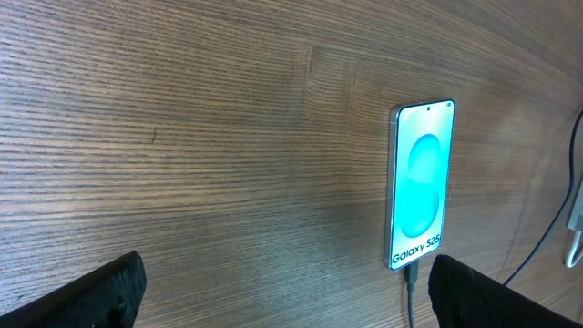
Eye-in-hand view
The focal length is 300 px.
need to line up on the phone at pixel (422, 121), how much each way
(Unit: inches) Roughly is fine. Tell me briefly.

The offset is 4 inches right and 0 inches up.

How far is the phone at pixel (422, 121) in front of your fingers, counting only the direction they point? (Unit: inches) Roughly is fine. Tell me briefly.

6 inches from the fingertips.

